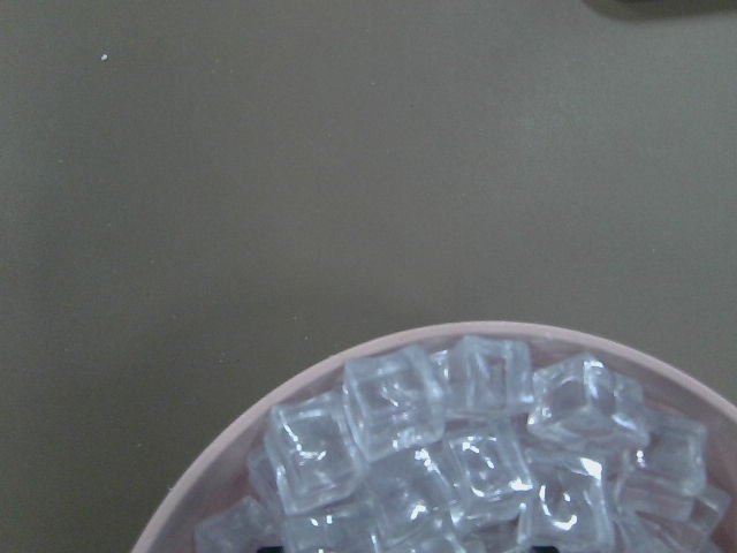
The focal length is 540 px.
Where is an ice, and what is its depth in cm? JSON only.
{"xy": [393, 394], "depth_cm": 14.3}
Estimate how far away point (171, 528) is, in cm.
13.3
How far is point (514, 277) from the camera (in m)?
0.252
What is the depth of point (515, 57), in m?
0.284
